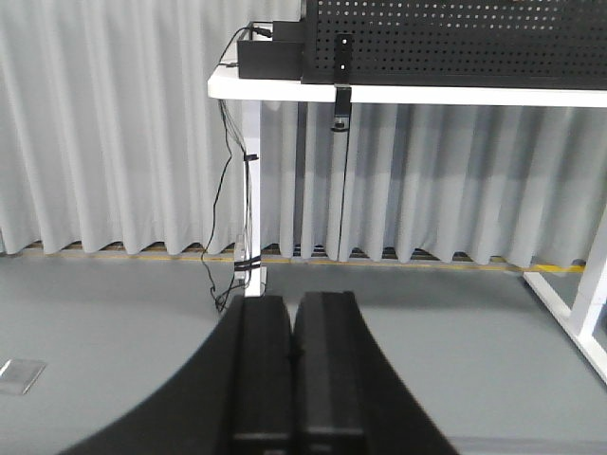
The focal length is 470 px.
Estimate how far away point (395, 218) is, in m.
1.812
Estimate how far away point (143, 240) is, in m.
1.857
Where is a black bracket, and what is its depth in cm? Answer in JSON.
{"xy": [342, 111], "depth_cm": 88.6}
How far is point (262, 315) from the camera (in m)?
0.106
